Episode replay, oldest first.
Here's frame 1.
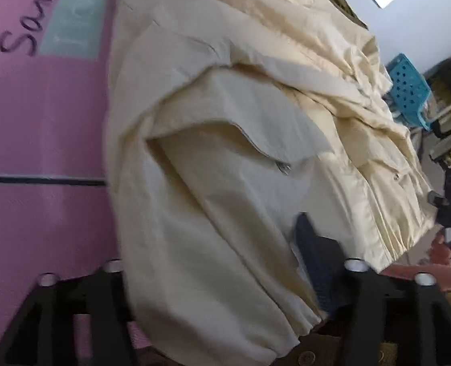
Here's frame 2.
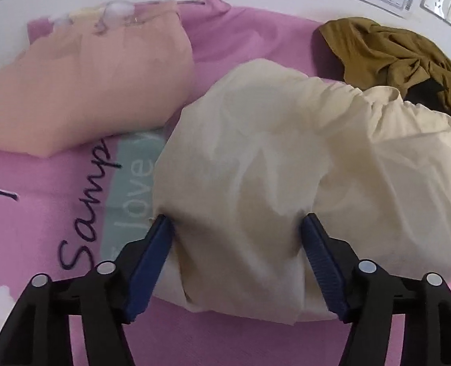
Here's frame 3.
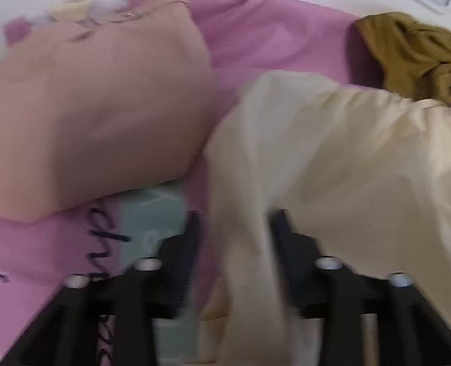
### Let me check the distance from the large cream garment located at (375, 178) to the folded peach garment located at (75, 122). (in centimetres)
19.8 cm

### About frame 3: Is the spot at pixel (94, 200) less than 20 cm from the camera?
yes

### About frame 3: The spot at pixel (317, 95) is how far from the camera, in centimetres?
14.9 cm

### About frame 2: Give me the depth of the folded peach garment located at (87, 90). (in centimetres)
20.6 cm

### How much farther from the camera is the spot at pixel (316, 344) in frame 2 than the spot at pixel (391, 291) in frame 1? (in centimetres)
8.2 cm

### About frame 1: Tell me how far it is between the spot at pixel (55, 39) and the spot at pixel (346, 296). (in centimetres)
21.9 cm

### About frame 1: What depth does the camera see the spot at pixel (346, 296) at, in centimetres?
6.7 cm

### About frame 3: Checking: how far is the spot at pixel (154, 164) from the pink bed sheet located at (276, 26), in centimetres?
23.7 cm

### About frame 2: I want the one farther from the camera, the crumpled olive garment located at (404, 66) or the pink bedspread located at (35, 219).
the crumpled olive garment

